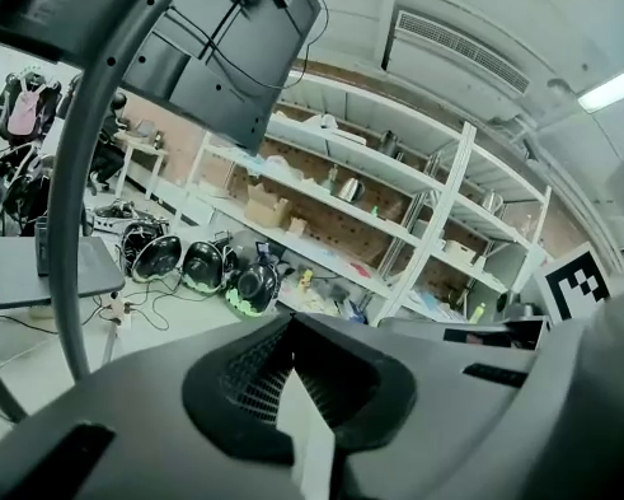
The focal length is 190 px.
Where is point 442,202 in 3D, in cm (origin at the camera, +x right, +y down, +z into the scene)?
(93.3, -30.4, 121.1)

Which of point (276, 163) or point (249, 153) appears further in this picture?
point (276, 163)

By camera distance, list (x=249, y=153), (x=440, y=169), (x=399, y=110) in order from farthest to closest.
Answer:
1. (x=440, y=169)
2. (x=399, y=110)
3. (x=249, y=153)

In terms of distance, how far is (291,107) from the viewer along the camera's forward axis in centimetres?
178.9

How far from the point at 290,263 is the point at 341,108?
1670 mm

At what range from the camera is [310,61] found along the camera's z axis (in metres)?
1.67

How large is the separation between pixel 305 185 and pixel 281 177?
0.20 metres

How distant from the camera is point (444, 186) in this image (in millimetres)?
1192

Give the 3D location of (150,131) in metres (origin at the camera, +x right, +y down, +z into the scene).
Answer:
(-2.154, -1.529, 1.741)

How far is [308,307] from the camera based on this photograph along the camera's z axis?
5.056ft

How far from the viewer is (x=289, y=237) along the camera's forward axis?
4.847 feet

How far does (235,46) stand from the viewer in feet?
0.87

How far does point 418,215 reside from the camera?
1836 mm

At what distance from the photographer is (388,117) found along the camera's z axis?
4.409 feet

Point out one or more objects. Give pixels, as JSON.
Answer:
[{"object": "screen", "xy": [220, 40]}]

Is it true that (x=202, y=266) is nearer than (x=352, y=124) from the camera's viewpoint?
Yes

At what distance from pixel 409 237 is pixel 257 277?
42.72 inches

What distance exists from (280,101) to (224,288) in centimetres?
206.8
